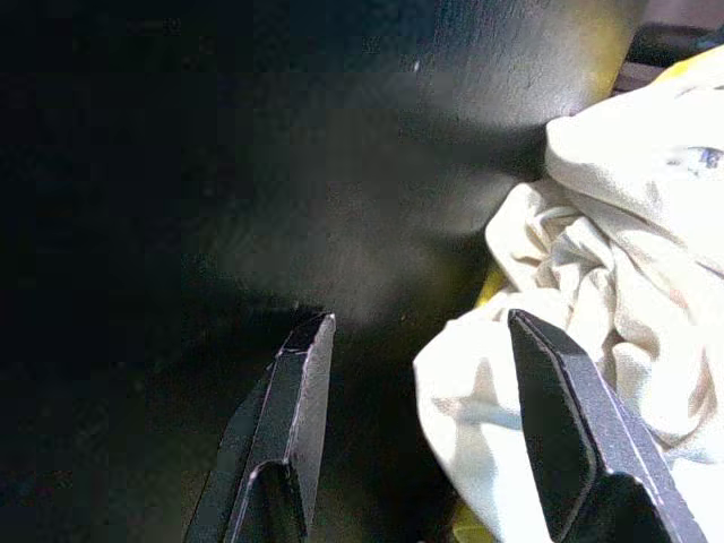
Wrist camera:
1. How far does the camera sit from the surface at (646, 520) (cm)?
6.3 cm
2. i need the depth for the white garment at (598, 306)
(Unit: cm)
14.7 cm
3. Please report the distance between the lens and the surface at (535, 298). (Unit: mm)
163 mm
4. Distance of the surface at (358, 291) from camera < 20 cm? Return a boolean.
True
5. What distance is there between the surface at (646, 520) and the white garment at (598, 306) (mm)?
95 mm
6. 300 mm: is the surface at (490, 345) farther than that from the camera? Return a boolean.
False
